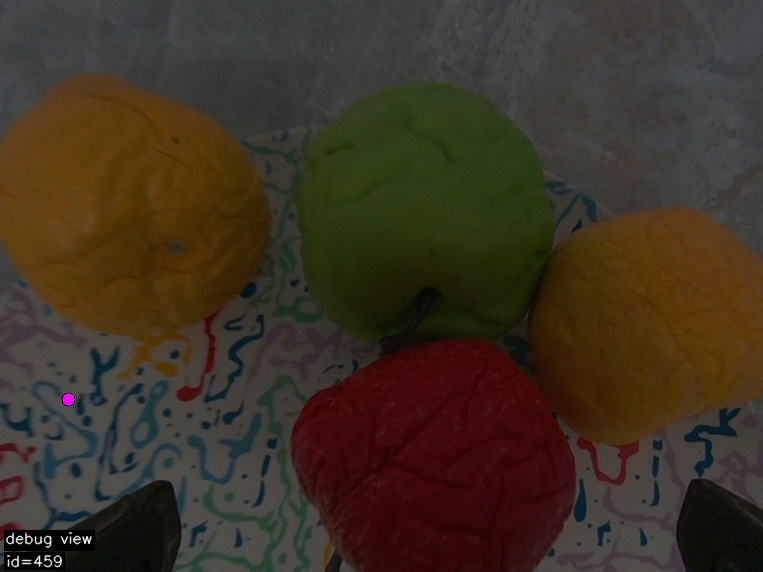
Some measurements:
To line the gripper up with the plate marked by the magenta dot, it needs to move 11.3cm to the left.
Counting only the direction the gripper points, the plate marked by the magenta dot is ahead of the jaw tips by 6.3cm.
